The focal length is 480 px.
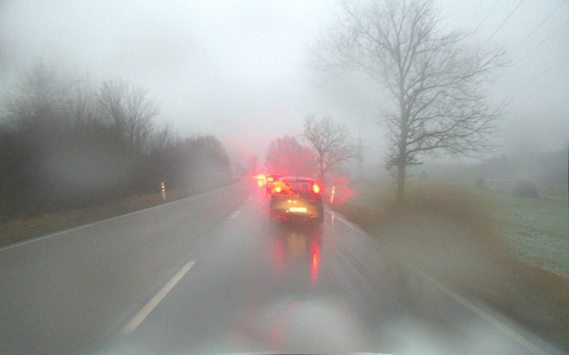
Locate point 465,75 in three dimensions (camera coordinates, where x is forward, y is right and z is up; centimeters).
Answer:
(2496, 921, 493)

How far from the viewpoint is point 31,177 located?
22190mm

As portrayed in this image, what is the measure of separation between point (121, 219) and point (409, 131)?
1669 cm

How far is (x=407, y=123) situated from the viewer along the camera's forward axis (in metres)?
27.0

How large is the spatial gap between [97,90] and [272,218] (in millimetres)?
20443

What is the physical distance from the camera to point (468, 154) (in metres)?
25.6

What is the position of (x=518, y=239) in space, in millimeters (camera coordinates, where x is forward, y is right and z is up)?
(35451, 16992, -4597)

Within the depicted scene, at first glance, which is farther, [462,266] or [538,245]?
[538,245]

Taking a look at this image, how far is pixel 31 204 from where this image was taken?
1981cm

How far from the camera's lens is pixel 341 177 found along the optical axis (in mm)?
26695

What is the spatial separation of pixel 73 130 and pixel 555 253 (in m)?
29.6

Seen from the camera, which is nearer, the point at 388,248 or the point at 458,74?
the point at 388,248

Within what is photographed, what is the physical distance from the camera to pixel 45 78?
22.9 meters

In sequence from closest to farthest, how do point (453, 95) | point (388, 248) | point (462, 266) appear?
1. point (462, 266)
2. point (388, 248)
3. point (453, 95)

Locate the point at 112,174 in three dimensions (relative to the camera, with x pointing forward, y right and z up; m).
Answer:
(30.85, -11.39, -0.03)

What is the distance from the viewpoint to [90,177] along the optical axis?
963 inches

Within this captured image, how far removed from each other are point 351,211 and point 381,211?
326 cm

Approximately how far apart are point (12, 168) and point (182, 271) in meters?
15.9

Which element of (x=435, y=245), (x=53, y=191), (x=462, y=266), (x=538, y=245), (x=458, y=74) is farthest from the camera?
(x=538, y=245)

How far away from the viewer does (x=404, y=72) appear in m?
26.3

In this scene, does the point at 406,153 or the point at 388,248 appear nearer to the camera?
the point at 388,248

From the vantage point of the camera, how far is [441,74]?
83.2ft

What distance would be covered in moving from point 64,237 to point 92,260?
10.3 feet
